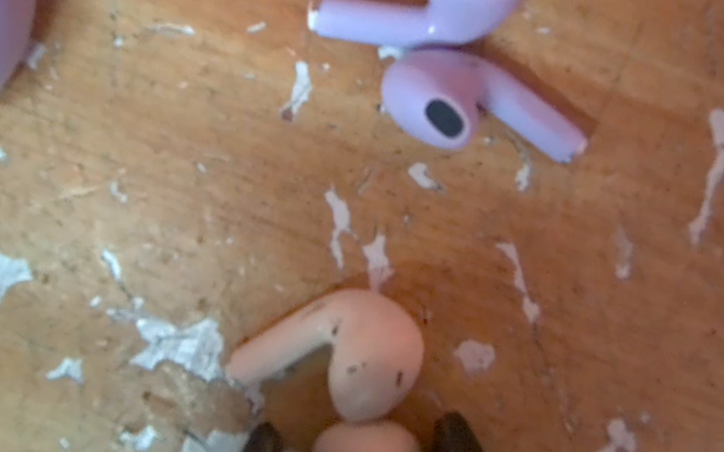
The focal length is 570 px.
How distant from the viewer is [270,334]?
0.10 meters

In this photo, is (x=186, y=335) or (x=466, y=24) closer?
(x=466, y=24)

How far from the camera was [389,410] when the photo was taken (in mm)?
96

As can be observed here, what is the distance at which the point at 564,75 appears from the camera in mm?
91

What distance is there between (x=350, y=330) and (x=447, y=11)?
0.05m

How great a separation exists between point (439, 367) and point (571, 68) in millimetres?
52

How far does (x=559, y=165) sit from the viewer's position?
0.09 meters

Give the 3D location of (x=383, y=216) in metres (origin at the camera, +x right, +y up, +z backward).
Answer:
(0.003, 0.002, -0.097)

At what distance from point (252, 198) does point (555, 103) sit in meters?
0.05

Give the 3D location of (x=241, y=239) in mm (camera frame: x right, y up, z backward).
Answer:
(-20, -2, -98)

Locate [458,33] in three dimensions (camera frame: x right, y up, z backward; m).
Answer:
(0.015, 0.027, -0.083)

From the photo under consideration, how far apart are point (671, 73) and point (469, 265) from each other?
4.4cm

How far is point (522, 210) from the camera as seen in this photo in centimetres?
9.6

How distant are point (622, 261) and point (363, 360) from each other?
0.05 m

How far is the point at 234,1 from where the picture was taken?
0.09 m

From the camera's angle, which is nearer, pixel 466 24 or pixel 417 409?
pixel 466 24

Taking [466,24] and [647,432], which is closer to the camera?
[466,24]

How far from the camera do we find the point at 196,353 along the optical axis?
103 mm

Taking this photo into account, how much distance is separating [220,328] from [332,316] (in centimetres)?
2.1

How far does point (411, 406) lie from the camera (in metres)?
0.10

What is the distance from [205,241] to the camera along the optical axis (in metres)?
0.10
